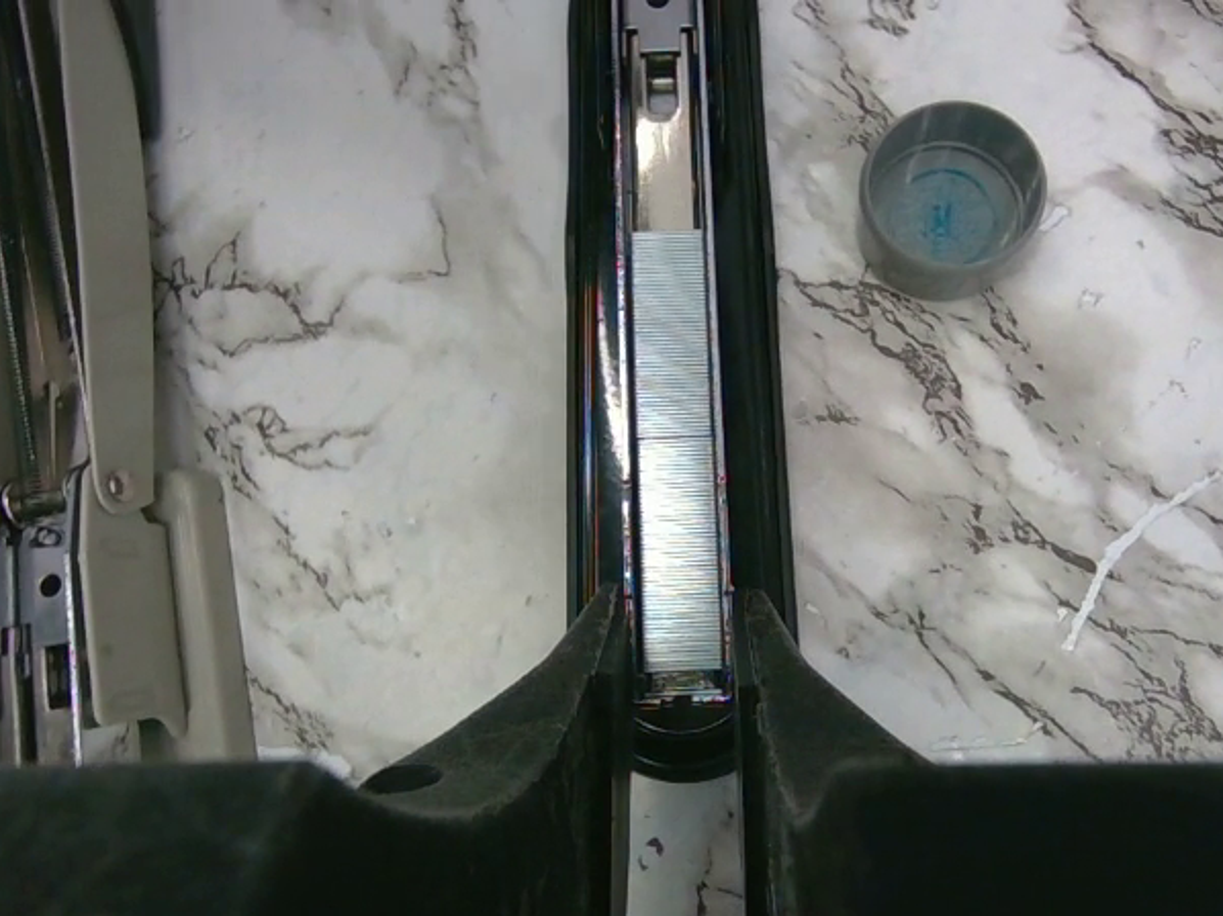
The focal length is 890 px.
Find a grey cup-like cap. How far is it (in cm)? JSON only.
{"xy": [949, 193], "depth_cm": 17.0}
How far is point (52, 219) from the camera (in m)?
0.162
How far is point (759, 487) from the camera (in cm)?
14.4
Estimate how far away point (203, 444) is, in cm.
18.0
